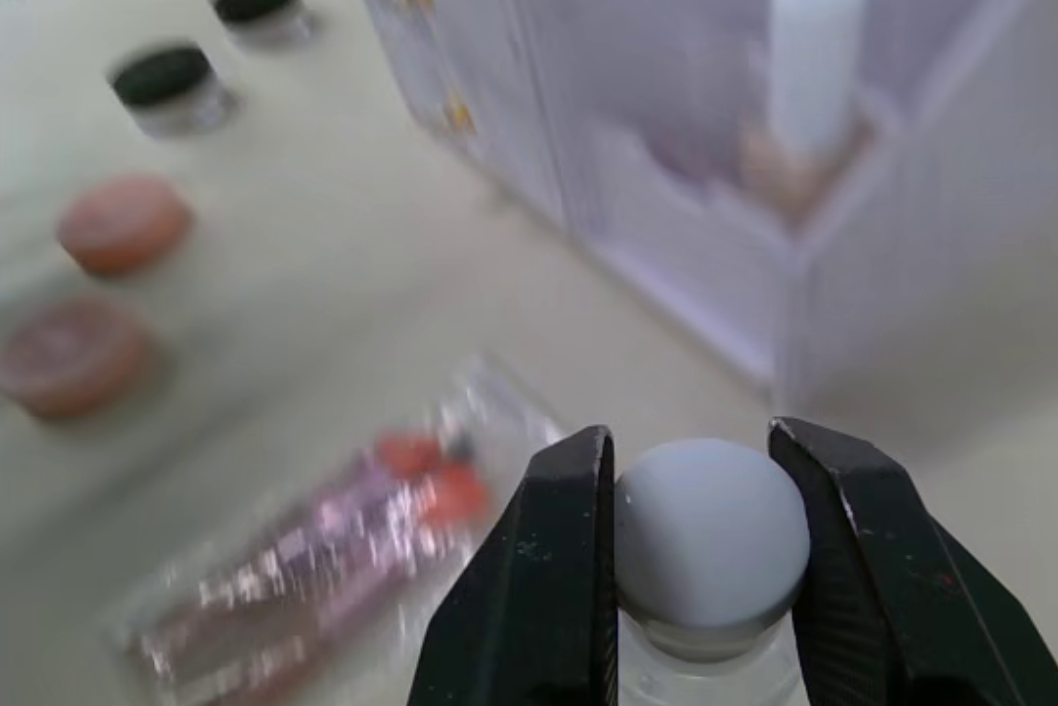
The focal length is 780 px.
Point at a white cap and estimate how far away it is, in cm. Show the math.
Pixel: (712, 540)
Opposite edges: (712, 441), (712, 658)
Size in pixels = 658 − 441 = 217 px
Physical size ≈ 2.3 cm
Distance = focal length × physical size / size in pixels = 780 × 2.3 / 217 = 8.3 cm
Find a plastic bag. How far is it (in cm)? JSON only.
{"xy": [264, 630], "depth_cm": 23.1}
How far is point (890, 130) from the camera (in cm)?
19.7
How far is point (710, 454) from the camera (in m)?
0.087
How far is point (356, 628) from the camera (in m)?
0.228
